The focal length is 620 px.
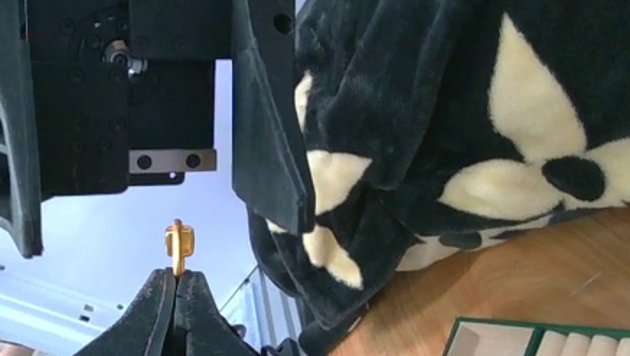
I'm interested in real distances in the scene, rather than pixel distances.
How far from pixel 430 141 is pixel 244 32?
7.60 inches

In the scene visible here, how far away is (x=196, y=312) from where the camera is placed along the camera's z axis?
10.9cm

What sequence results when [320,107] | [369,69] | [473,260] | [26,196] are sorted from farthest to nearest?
1. [473,260]
2. [320,107]
3. [369,69]
4. [26,196]

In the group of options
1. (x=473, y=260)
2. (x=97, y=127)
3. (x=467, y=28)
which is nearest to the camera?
(x=97, y=127)

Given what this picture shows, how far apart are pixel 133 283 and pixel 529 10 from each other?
2.214 feet

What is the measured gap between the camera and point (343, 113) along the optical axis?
39.2 centimetres

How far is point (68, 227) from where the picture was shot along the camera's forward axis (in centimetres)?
79.4

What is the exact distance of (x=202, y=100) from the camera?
0.251 m

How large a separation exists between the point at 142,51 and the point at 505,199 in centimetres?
23.0

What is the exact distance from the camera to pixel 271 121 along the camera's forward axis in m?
0.192

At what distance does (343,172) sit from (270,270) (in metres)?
0.191

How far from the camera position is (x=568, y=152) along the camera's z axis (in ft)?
1.094

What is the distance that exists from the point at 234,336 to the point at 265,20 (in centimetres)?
14.2

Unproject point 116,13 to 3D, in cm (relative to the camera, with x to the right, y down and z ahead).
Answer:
(-7.6, -6.3, 22.9)

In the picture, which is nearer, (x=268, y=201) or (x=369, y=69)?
(x=268, y=201)

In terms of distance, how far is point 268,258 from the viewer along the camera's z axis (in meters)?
0.542

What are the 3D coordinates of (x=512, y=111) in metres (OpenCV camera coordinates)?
(0.097, -0.033, 0.335)

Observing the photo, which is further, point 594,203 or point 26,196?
point 594,203

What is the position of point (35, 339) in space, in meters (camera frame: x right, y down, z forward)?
(-0.231, 0.134, 0.478)

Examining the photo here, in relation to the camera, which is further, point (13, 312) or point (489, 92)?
point (13, 312)

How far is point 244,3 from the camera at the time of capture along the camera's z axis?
0.717 feet

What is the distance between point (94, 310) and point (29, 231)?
0.378 metres

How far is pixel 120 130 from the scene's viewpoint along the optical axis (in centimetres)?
23.0
